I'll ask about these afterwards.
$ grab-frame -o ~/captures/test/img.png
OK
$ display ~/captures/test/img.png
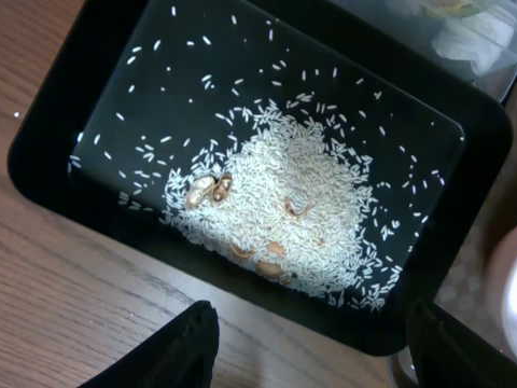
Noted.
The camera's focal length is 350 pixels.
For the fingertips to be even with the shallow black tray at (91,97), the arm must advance 164 millimeters.
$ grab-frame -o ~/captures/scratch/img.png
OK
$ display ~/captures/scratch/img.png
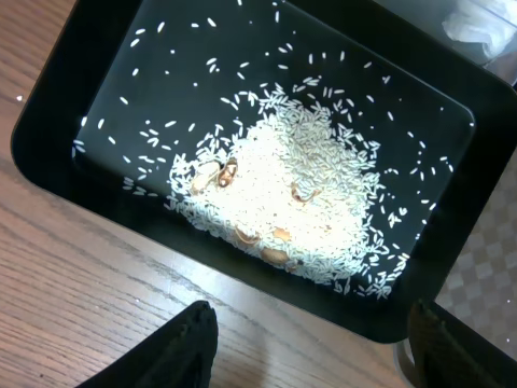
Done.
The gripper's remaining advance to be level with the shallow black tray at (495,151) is 157 millimeters.
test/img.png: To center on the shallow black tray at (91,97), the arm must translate left.
